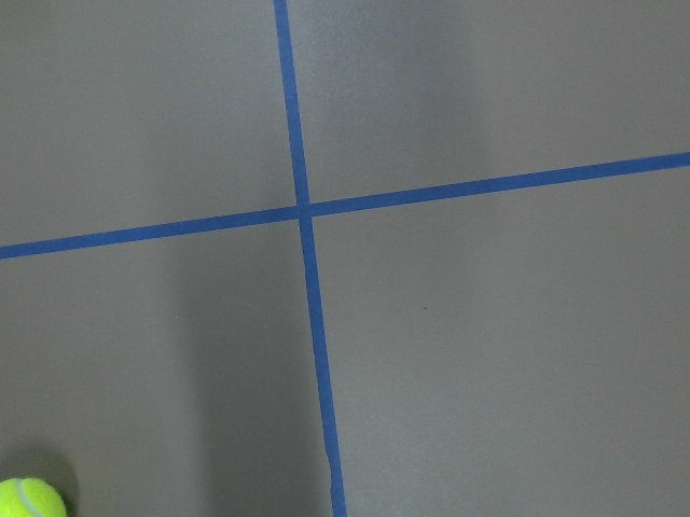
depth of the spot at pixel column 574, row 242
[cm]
36.5 cm
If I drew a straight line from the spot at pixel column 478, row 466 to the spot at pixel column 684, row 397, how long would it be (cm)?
15.6 cm
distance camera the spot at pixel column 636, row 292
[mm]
361 mm
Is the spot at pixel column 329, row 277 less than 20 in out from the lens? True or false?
true
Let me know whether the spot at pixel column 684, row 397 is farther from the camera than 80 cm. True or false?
false
